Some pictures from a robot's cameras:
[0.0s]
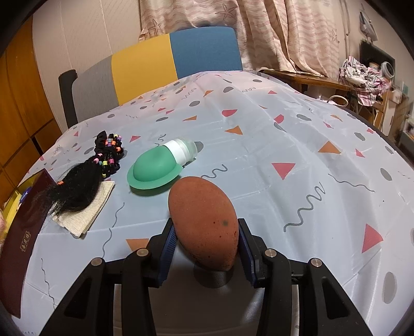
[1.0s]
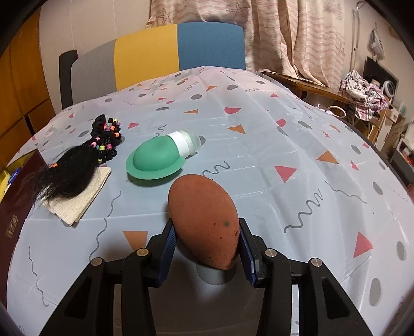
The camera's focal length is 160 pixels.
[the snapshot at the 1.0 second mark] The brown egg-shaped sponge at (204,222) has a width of 4 cm.
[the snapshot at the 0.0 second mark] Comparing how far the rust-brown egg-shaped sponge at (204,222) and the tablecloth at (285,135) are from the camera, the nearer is the rust-brown egg-shaped sponge.
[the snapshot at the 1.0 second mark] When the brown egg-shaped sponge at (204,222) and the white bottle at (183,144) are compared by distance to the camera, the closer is the brown egg-shaped sponge.
